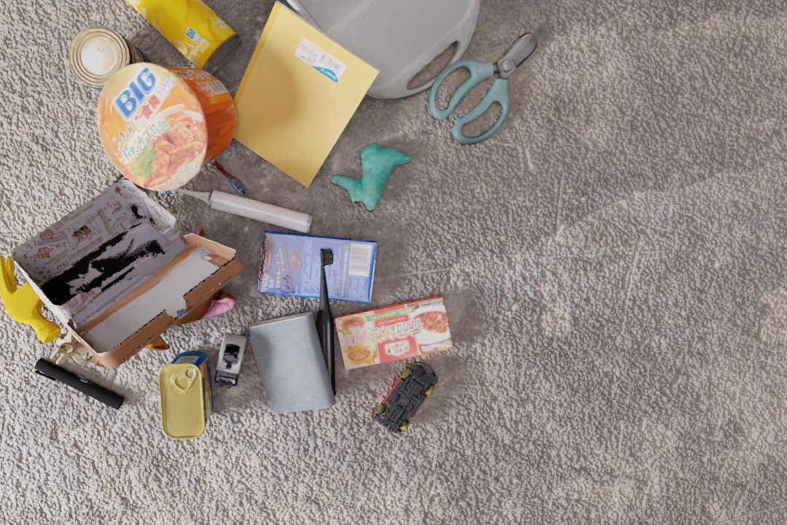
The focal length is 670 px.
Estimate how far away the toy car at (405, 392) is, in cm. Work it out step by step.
Endpoints: (428, 365), (384, 427)
True size ~ 10.6 cm
Size in the image = sqrt((428 - 384)**2 + (427 - 365)**2) = 76 px
Depth = focal length * true size / size in the image = 670 * 10.6 / 76 = 93.4 cm
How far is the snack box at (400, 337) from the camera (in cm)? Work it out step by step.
Endpoints: (339, 344), (448, 321)
True size ~ 15.4 cm
Size in the image = sqrt((448 - 339)**2 + (344 - 321)**2) = 111 px
Depth = focal length * true size / size in the image = 670 * 15.4 / 111 = 93.0 cm
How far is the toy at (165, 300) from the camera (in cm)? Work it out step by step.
Endpoints: (91, 359), (235, 250)
True size ~ 23.7 cm
Size in the image = sqrt((235 - 91)**2 + (359 - 250)**2) = 181 px
Depth = focal length * true size / size in the image = 670 * 23.7 / 181 = 87.7 cm
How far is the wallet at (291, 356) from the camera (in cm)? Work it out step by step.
Endpoints: (280, 317), (306, 410)
True size ~ 13.2 cm
Size in the image = sqrt((306 - 280)**2 + (410 - 317)**2) = 97 px
Depth = focal length * true size / size in the image = 670 * 13.2 / 97 = 91.2 cm
